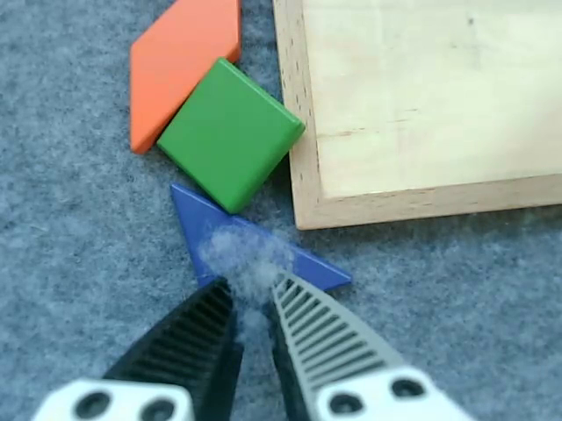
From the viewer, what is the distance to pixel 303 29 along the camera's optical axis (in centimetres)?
12.8

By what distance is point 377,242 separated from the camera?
129 mm

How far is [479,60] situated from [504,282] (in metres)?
0.07

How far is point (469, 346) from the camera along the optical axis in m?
0.13

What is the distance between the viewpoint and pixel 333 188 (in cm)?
12.6

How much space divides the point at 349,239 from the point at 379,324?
2.9cm

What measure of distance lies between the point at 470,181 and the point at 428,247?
25mm

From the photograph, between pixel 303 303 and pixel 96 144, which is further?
pixel 96 144

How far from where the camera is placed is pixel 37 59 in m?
0.14

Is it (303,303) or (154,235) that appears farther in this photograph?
(154,235)

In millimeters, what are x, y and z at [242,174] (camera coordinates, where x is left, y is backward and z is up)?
(11, -117, 11)

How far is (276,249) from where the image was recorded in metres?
0.12

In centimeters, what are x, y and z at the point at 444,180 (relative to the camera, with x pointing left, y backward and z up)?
(-5.3, -12.8, 1.0)

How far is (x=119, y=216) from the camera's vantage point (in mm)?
132

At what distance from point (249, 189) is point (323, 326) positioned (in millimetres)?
48

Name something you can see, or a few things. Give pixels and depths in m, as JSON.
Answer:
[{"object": "tray wall", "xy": [294, 113], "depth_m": 0.124}, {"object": "orange parallelogram", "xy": [181, 67], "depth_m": 0.126}, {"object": "green square", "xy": [230, 132], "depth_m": 0.119}]

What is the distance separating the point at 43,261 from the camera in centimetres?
13.2
